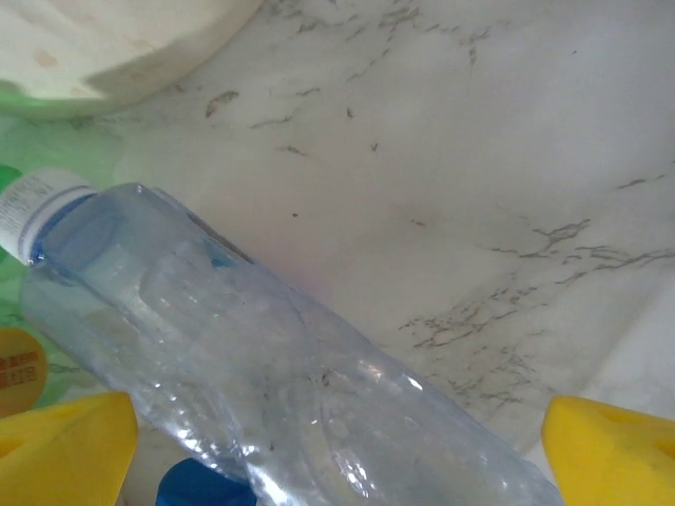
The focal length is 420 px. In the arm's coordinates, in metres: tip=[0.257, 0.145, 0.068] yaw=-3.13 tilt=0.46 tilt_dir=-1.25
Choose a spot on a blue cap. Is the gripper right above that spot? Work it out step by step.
Blue cap: pixel (191, 484)
Going straight down, the gripper lands at: (362, 361)
Error right in the picture ≈ -0.049 m
Error up in the picture ≈ -0.033 m
Picture right, in the arm's axes = (cos(yaw), sin(yaw)) = (cos(-3.13), sin(-3.13)) = (-1.000, -0.012)
Picture up, in the arm's axes = (-sin(yaw), cos(yaw)) = (0.012, -1.000)
Move = error right × picture right + error up × picture up = -0.049 × (-1.000, -0.012) + (-0.033) × (0.012, -1.000) = (0.049, 0.034) m
Target = tip + move = (0.257, 0.145) + (0.049, 0.034) = (0.306, 0.179) m
Distance to move = √(0.049² + 0.034²) = 0.060 m
Lined up (within 0.02 m)? 0.060 ≥ 0.02, so no
